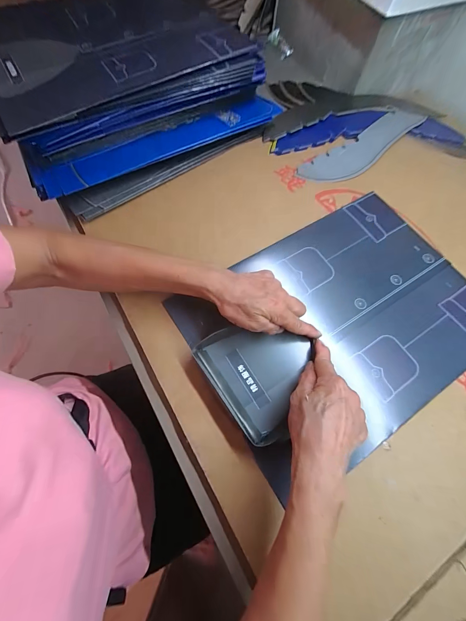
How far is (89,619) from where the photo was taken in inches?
8.52

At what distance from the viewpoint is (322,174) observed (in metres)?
0.445

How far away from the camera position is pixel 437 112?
533 mm

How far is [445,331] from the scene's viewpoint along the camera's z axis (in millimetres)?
344

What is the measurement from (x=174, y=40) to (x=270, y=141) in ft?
0.685

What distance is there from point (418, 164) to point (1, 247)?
2.038 feet

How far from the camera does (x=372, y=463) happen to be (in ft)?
0.931

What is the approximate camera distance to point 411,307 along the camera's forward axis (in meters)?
0.354

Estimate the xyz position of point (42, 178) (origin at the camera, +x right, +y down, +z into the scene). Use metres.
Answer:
(-0.289, -0.201, 0.394)

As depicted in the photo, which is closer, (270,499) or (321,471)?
(321,471)

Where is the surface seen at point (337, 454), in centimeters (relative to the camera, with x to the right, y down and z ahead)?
(8.9, 12.3, 22.1)

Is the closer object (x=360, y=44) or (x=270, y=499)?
(x=270, y=499)

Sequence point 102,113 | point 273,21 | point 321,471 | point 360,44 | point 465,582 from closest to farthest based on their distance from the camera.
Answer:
point 321,471, point 465,582, point 102,113, point 360,44, point 273,21

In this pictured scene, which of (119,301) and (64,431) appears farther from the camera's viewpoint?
(119,301)

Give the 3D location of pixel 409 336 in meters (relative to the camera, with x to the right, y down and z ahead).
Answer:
(0.230, 0.034, 0.338)

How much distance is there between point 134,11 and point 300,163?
0.419 meters

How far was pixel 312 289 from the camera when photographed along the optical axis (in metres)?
0.361

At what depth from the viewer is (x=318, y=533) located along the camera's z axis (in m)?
0.195

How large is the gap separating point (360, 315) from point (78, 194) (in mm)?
446

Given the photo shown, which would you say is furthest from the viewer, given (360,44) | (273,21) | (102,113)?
(273,21)

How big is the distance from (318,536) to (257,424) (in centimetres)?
11.1

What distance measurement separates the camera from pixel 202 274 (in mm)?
290

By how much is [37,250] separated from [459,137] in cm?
76.3
